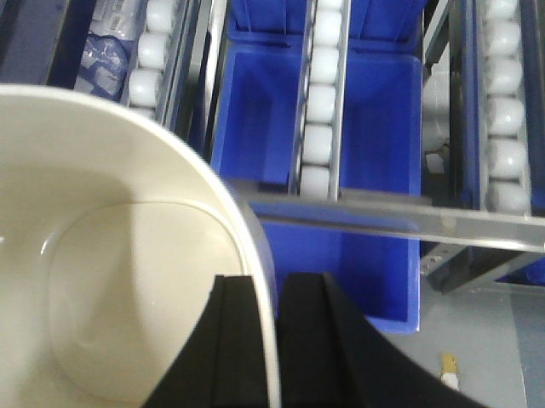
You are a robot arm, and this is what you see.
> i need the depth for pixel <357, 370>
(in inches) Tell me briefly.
Around 2.9 in.
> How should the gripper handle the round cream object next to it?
Hold it gently by its rim and keep it steady so it doesn't slip or knock into the rack.
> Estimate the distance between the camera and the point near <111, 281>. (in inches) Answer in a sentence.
I'd say 6.9 in.
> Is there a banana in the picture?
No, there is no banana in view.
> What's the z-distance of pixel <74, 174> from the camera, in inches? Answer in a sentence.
Its depth is about 6.2 in.
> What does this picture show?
A close-up of a round cream object beside a dark gripper, with blue bins on a metal rack lined with white rollers behind them.
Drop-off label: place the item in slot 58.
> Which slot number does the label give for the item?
Slot 58
